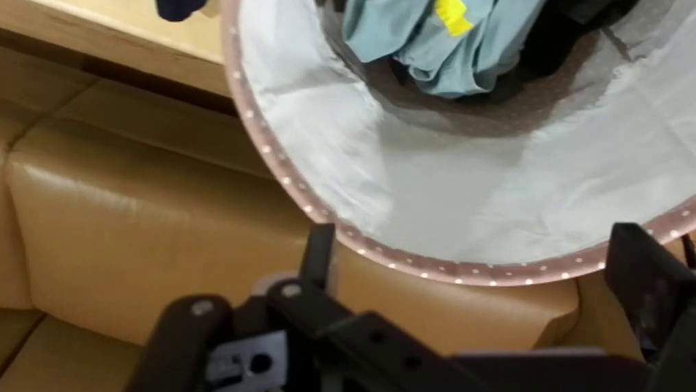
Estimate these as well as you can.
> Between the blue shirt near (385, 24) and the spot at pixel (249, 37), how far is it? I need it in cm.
That's roughly 18.6 centimetres.
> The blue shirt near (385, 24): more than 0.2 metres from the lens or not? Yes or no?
yes
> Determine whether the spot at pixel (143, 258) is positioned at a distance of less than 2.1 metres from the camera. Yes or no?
yes
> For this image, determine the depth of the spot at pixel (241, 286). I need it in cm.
It's roughly 111.1 centimetres from the lens.
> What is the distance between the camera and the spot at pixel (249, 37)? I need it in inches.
That's 12.4 inches.
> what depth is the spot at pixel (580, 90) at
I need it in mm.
Estimated at 517 millimetres.
